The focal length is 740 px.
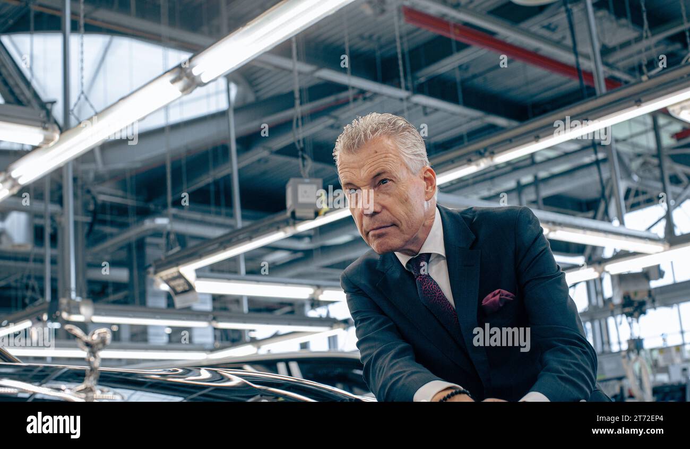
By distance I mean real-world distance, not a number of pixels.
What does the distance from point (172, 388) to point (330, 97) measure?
8180mm

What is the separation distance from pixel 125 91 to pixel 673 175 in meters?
10.9

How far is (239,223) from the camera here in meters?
7.55

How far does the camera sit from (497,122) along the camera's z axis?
10.7 metres

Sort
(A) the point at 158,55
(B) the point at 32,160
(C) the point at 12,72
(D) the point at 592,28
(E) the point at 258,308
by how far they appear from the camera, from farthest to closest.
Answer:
(E) the point at 258,308 > (A) the point at 158,55 > (C) the point at 12,72 > (D) the point at 592,28 > (B) the point at 32,160

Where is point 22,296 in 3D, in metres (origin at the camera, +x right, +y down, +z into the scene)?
(-6.28, 1.40, 14.40)

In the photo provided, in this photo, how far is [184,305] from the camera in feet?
21.4

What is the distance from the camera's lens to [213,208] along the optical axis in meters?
13.2

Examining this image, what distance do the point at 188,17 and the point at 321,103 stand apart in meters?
2.02

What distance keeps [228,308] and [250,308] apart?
127cm

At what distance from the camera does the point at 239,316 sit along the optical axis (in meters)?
8.16

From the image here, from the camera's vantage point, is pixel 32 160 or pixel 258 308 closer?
pixel 32 160

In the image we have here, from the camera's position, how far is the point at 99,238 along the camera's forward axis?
1362cm

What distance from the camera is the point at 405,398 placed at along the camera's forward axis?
1.30 metres

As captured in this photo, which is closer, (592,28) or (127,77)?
(592,28)

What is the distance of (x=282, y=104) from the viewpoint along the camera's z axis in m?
9.45

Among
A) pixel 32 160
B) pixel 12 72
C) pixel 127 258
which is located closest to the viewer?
pixel 32 160

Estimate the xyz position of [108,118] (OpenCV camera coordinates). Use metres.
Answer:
(-1.31, -0.59, 4.09)

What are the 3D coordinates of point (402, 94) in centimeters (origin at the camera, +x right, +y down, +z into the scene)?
(68, -154, 874)

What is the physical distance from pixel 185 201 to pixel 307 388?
848 cm

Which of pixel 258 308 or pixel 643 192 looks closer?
pixel 643 192

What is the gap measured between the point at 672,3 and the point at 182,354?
824 cm

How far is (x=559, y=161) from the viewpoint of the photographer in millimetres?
11852
